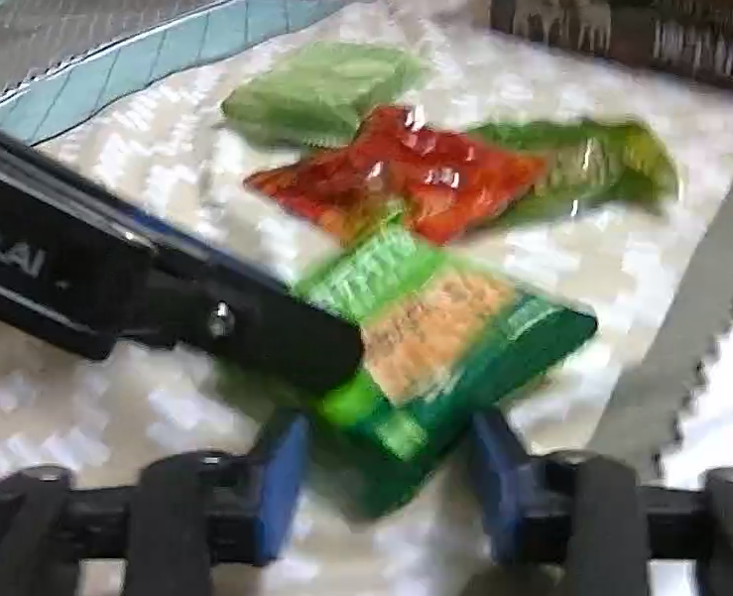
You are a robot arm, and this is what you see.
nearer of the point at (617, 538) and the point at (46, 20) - The point at (617, 538).
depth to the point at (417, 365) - 155 millimetres.
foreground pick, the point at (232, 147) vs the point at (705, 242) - The point at (705, 242).
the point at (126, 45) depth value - 393 millimetres.
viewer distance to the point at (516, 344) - 156 millimetres.
